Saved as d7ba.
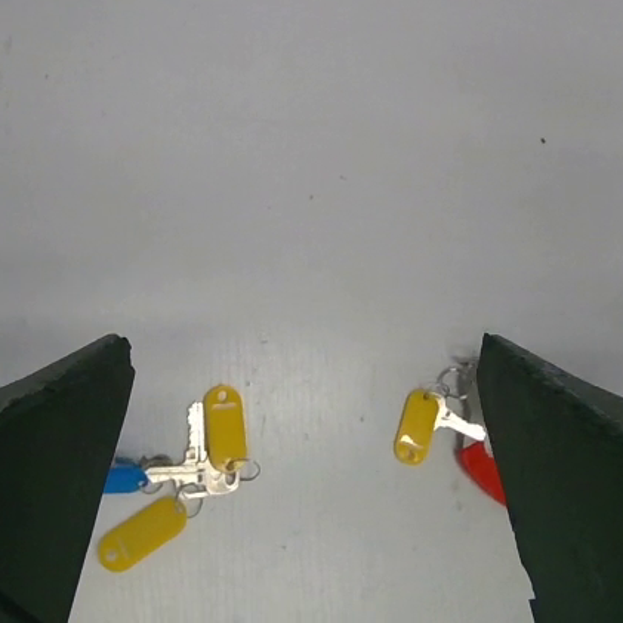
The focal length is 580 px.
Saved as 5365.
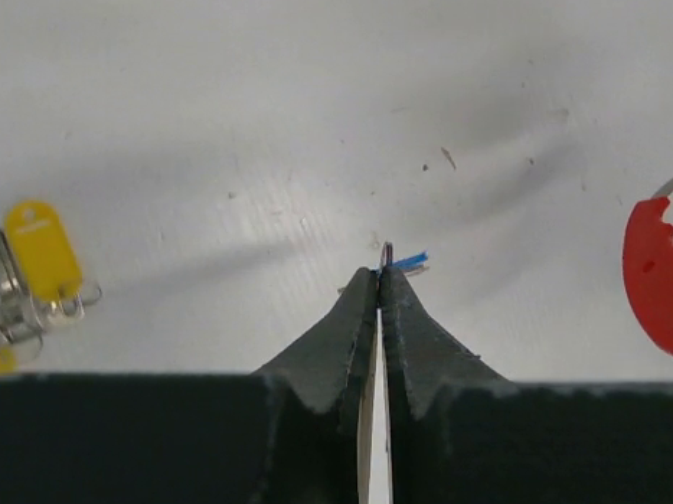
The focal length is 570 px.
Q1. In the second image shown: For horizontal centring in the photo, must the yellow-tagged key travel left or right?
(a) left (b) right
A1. b

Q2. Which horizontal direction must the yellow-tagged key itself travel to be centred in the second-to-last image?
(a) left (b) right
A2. b

